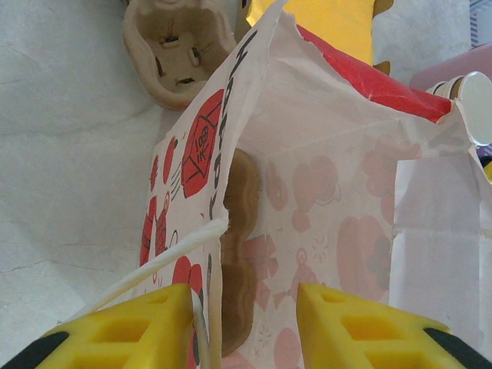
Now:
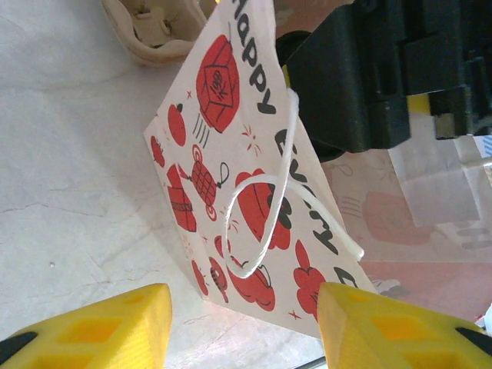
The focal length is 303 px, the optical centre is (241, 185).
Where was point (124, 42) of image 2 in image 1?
[146, 87]
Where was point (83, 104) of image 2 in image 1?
[99, 148]
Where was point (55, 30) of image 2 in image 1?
[73, 63]
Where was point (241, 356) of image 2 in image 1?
out of view
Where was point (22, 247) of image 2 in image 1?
[30, 306]
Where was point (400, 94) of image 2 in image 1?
moved
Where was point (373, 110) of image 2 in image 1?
moved
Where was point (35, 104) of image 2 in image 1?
[48, 151]
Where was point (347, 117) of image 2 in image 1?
moved
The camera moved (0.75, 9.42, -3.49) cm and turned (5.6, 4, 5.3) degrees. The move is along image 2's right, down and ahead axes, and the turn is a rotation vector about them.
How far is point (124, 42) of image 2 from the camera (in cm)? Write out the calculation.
Match in image 1: (146, 87)
Lens distortion: small
Without the rotation = (146, 87) rotated by (-5.6, -4, -5.3) degrees = (118, 127)
Shift in y = 127 − 42 = 85 px
Pixels from centre = 127 − 185 = -58 px
Depth = (focal length × move down − pixels from centre × move ahead) ÷ shift = (303 × 9.42 − (-58) × (-3.49)) ÷ 85 = (2854.26 − 202.42) ÷ 85 = 2651.84 ÷ 85 = 31.2 cm
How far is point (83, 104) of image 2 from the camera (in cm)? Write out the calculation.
Match in image 1: (99, 148)
Lens distortion: small
Without the rotation = (99, 148) rotated by (-5.6, -4, -5.3) degrees = (72, 192)
Shift in y = 192 − 104 = 88 px
Pixels from centre = 192 − 185 = 7 px
Depth = (focal length × move down − pixels from centre × move ahead) ÷ shift = (303 × 9.42 − 7 × (-3.49)) ÷ 88 = (2854.26 − (-24.43)) ÷ 88 = 2878.69 ÷ 88 = 32.7 cm
